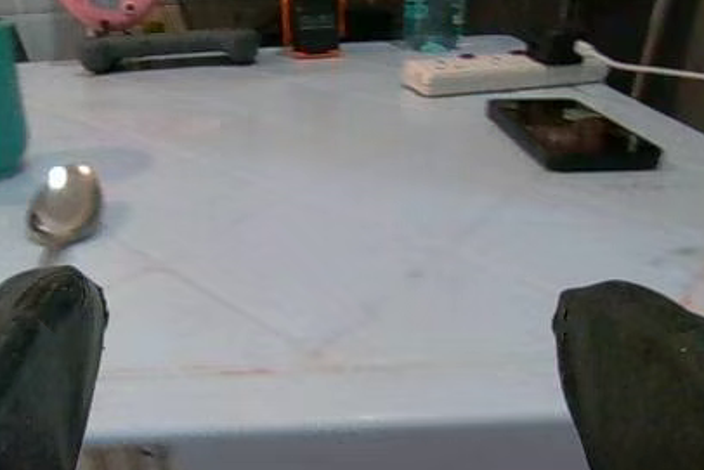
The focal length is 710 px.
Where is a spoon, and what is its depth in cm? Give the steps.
Location: (61, 217)
Opposite edges: (28, 223), (100, 199)
Span in the image = sqrt((100 - 28)**2 + (223 - 199)**2) = 76 px
Real span ~ 4.0 cm
Depth = focal length * real span / span in the image = 710 * 4.0 / 76 = 37.4 cm
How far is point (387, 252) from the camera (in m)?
0.348
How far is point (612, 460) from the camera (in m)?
0.086
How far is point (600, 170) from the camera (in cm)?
44.3
